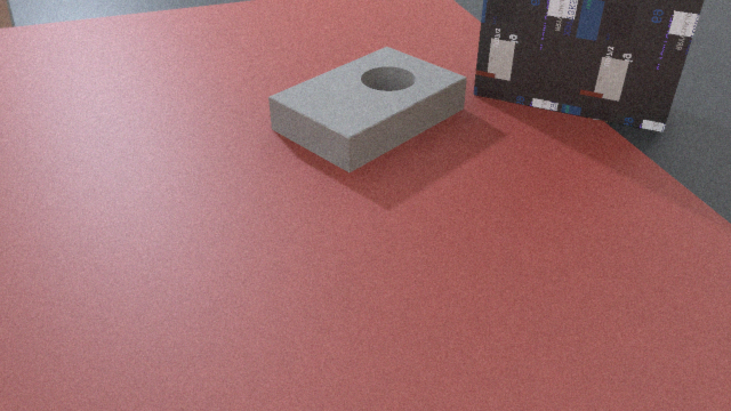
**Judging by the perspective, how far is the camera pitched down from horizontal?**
37 deg

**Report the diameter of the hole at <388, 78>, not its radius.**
28 mm

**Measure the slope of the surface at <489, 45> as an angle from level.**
90 deg

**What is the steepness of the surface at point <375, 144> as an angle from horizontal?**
90 deg

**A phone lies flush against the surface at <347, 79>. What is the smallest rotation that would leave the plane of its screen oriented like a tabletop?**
0 deg

